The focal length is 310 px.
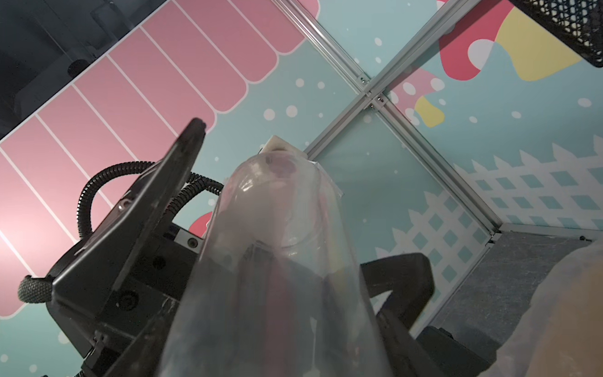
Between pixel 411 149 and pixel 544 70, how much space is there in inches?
13.88

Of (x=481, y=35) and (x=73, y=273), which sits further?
(x=481, y=35)

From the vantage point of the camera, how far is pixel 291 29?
2.498 feet

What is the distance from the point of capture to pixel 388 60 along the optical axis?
2.178ft

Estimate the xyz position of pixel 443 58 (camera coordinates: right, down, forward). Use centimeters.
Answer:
(25.3, -22.0, 55.8)

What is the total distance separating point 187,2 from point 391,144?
2.027 feet

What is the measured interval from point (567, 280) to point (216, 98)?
69.4 cm

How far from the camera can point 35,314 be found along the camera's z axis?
0.65 m

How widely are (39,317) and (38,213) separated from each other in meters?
0.21

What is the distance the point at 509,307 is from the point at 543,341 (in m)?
0.47

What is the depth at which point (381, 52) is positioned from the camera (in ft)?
2.19

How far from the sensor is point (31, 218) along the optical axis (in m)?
0.65

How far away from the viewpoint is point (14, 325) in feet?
2.10

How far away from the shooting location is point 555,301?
0.624ft

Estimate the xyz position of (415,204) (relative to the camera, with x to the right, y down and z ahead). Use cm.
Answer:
(27.9, 3.4, 79.6)

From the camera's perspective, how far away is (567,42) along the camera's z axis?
22.5 centimetres

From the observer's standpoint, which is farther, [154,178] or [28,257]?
[28,257]

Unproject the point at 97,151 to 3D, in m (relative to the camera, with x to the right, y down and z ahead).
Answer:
(-0.481, -0.082, 0.682)

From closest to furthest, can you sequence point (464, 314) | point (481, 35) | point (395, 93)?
point (481, 35), point (464, 314), point (395, 93)

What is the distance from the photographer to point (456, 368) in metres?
0.48

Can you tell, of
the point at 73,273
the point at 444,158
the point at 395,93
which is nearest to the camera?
the point at 73,273

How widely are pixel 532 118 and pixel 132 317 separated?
61.2 centimetres

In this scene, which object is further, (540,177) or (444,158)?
(444,158)
